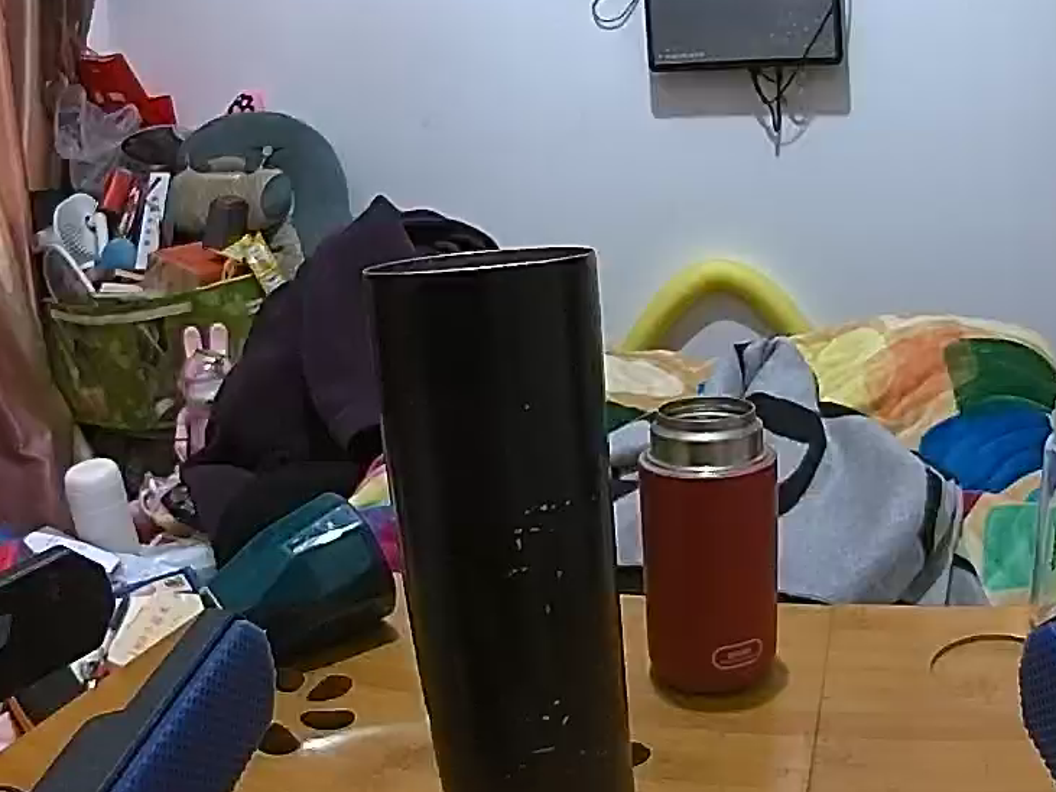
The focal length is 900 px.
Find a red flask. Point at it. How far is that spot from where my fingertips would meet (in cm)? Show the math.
Where the fingertips would meet: pixel (645, 620), depth ~ 12.9 cm
Red flask: pixel (711, 473), depth ~ 36.8 cm
Ahead = object depth - fingertip depth = 36.8 - 12.9 = 23.9 cm
Right of the fingertips ~ 2.9 cm
Down from the fingertips ~ 0.4 cm
Straight-line distance = sqrt(ahead**2 + right**2 + down**2) = sqrt(23.9**2 + 2.9**2 + 0.4**2) = 24.1 cm
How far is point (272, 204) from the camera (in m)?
1.907
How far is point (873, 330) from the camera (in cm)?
116.5
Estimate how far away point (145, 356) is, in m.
1.759
